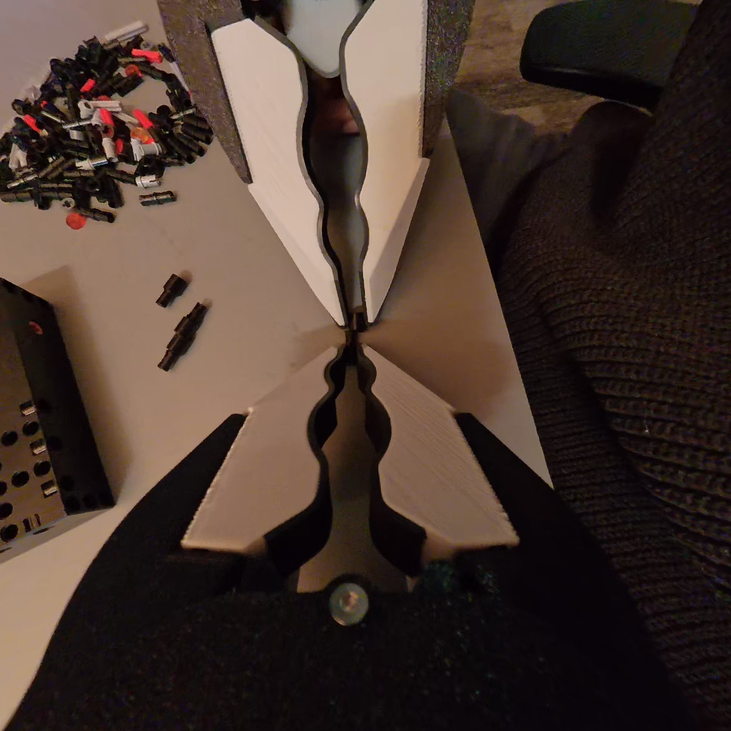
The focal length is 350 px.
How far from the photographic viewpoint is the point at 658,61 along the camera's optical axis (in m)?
0.286

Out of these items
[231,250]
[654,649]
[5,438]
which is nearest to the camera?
[654,649]

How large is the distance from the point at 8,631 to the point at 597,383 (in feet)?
0.799

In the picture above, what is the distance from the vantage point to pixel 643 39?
292 millimetres

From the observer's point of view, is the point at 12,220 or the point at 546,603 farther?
the point at 12,220

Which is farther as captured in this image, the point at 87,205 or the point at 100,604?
the point at 87,205

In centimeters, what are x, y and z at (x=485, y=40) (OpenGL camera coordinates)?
(39.1, 106.4, -121.7)

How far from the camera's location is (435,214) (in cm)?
17.9

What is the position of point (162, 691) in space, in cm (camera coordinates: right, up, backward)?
(-2.5, -4.1, -4.0)

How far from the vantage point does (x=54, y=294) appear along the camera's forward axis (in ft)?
0.542

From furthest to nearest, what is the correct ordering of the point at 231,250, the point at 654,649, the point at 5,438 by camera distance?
1. the point at 231,250
2. the point at 5,438
3. the point at 654,649

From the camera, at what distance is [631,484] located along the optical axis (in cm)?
13.3

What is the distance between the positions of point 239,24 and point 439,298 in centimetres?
11.7

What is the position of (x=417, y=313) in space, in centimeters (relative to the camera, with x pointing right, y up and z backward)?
(2.4, 2.3, -16.4)

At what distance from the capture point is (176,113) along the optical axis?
190mm

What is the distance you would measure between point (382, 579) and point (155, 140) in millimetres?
238

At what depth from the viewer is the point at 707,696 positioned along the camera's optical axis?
121 millimetres

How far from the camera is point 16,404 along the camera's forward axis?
12.5 centimetres

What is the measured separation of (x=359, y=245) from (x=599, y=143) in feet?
0.581

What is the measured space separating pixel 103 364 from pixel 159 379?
0.028m

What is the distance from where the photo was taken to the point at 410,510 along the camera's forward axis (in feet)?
0.225

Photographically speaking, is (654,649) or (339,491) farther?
(339,491)

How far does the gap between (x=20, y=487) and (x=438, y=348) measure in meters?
0.170
